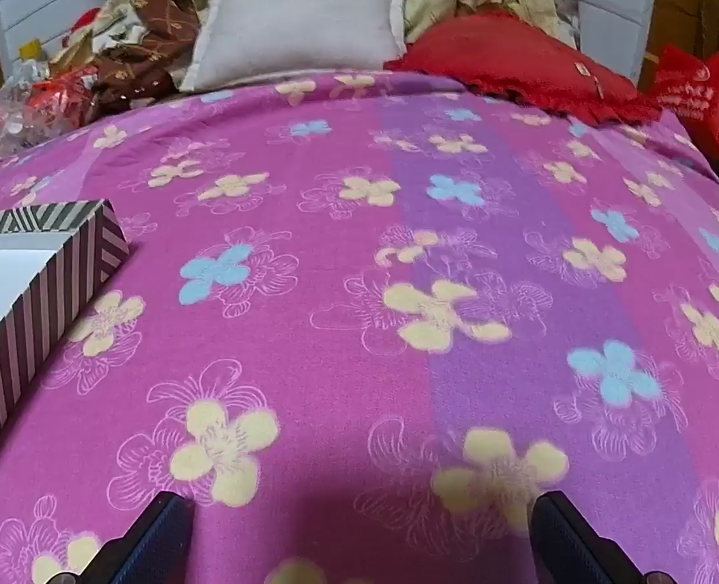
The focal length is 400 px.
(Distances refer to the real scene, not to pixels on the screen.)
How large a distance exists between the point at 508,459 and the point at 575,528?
0.134ft

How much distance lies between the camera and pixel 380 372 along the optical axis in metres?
0.14

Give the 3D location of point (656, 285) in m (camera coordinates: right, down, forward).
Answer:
(0.170, -0.014, 0.188)

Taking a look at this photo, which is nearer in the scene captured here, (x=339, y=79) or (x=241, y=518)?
(x=241, y=518)

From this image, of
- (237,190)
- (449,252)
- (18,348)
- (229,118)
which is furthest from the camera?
(229,118)

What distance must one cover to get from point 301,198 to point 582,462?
0.655ft

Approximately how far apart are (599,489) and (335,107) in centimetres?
37.8

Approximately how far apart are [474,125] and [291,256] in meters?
0.26

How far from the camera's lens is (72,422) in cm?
12.3

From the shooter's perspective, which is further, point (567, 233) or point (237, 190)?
point (237, 190)

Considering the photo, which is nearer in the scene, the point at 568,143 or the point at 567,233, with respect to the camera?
the point at 567,233

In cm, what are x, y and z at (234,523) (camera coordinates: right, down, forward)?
(-3.7, 6.6, 9.9)

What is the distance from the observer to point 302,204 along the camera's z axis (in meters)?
0.23

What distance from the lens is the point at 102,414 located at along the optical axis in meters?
0.13

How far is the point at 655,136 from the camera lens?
0.41 meters

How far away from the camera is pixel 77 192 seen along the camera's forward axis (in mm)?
272

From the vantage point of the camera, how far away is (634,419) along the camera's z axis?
0.410 ft

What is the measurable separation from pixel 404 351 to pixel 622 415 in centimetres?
9.1

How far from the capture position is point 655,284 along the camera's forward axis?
188 millimetres

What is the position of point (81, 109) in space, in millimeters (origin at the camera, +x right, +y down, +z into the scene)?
(-543, -408, 614)

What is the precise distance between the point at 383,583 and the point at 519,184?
253mm

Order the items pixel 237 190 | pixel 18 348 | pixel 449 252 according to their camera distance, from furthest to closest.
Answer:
1. pixel 237 190
2. pixel 449 252
3. pixel 18 348

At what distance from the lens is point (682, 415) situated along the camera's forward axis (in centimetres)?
12.5
